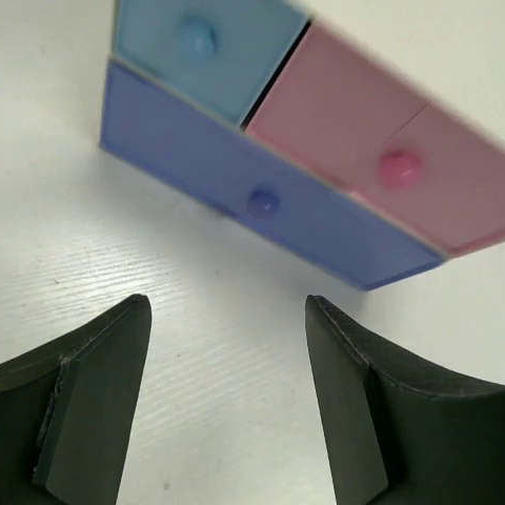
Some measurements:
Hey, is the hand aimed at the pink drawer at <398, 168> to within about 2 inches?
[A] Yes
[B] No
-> [B]
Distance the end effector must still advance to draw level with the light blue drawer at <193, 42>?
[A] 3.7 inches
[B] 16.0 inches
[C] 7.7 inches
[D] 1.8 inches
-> [A]
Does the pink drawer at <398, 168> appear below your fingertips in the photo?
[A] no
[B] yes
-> [A]
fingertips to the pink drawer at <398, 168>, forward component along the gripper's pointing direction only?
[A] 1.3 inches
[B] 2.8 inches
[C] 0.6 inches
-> [B]
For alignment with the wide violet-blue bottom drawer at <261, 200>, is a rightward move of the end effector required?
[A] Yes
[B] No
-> [A]
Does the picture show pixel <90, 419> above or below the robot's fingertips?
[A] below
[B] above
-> [A]
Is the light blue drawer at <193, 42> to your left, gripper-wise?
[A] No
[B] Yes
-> [B]
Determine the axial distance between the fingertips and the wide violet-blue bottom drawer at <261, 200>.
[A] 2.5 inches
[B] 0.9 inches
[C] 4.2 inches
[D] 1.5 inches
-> [C]
